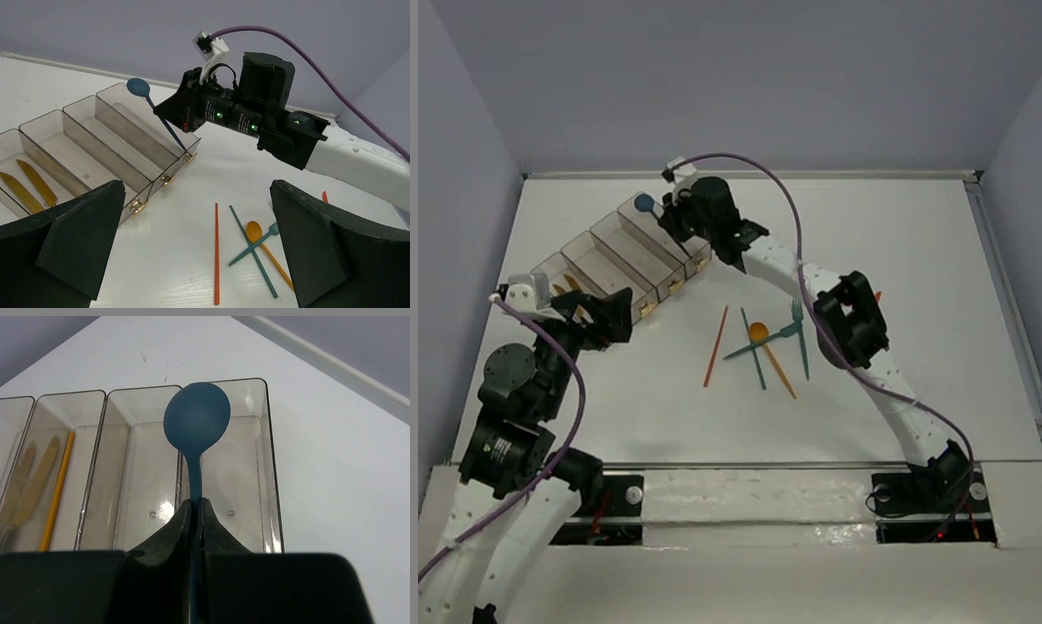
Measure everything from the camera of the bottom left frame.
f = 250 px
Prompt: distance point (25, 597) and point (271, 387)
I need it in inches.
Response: ~12in

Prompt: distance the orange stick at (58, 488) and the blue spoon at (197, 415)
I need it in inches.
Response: ~9in

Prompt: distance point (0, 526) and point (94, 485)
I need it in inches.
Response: ~4in

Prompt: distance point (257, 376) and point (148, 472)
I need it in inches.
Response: ~7in

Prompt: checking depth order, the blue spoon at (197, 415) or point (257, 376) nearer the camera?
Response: The blue spoon at (197, 415)

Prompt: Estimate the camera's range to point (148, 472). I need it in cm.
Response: ~28cm

